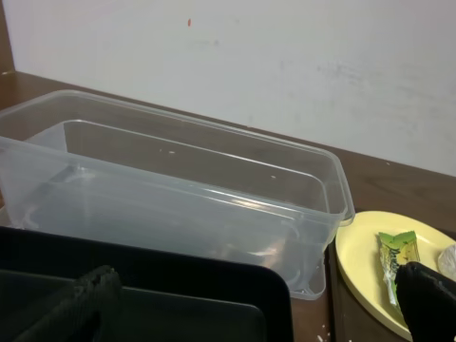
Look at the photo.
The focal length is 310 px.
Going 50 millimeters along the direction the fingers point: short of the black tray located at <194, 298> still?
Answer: yes
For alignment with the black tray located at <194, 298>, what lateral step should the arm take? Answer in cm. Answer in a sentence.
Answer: Lining my fingers up with the black tray located at <194, 298> takes a sideways move of 5.5 centimeters to the left.
